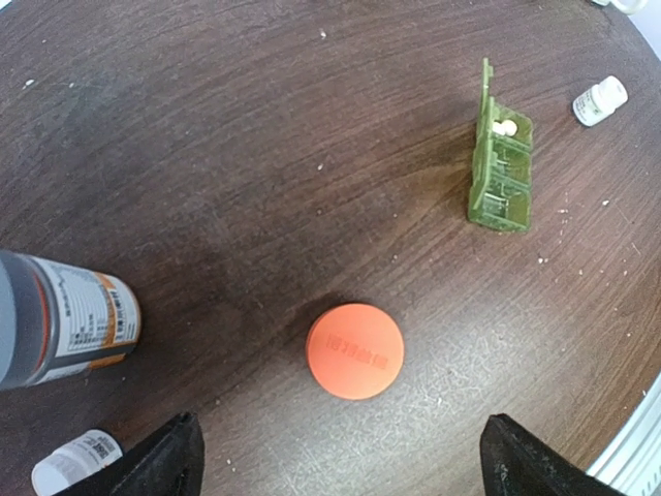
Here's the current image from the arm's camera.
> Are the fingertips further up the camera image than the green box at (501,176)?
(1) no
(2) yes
1
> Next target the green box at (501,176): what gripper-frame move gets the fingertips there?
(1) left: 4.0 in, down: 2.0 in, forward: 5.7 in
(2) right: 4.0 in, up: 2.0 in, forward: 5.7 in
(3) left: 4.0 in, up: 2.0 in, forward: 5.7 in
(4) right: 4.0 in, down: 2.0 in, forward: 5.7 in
2
